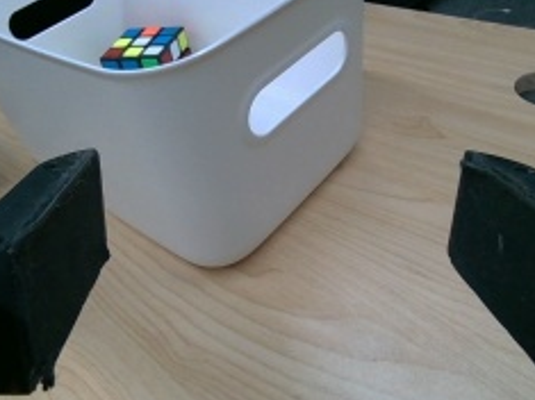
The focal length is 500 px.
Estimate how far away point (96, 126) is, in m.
0.251
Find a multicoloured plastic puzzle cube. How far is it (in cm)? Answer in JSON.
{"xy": [149, 44], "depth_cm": 41.4}
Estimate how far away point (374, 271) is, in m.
0.284
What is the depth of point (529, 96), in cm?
39.8
